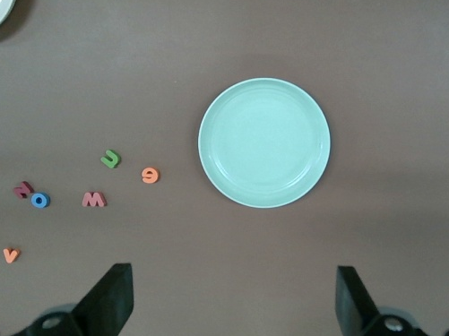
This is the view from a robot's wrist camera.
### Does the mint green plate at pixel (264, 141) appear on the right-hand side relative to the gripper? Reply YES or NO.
YES.

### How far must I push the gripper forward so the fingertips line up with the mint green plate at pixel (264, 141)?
38.4cm.

